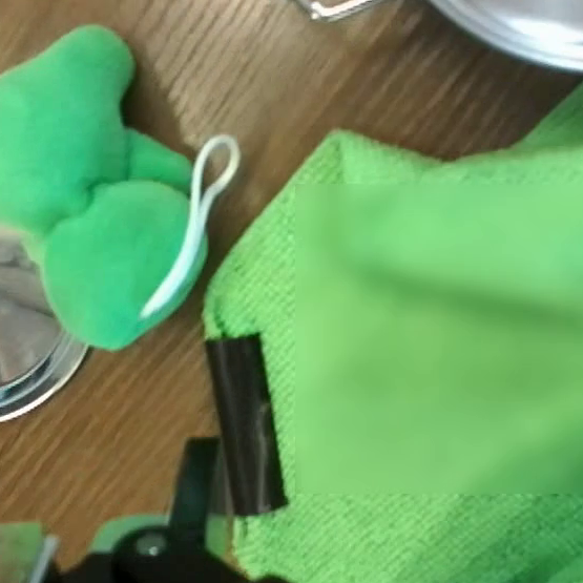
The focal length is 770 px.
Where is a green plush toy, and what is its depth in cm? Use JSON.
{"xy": [59, 174], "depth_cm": 16.9}
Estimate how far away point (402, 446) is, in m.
0.199
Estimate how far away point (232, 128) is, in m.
0.190
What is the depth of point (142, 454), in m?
0.225
